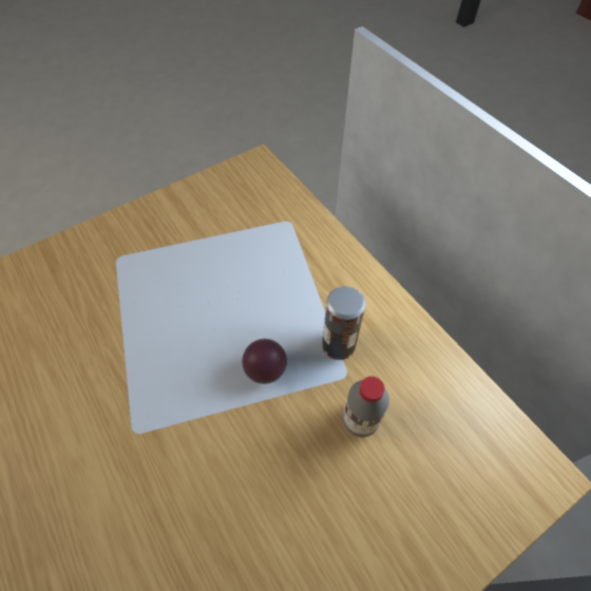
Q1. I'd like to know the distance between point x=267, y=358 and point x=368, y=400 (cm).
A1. roughly 15.9 centimeters

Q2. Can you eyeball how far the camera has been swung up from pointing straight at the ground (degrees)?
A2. roughly 33°

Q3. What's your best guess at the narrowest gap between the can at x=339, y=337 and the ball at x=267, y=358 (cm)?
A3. roughly 6.2 centimeters

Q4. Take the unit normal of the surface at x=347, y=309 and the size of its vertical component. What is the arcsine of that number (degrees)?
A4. roughly 88°

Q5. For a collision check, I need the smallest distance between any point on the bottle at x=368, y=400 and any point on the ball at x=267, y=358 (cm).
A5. roughly 10.0 centimeters

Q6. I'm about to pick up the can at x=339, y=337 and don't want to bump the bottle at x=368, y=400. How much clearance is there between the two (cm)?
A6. roughly 6.7 centimeters

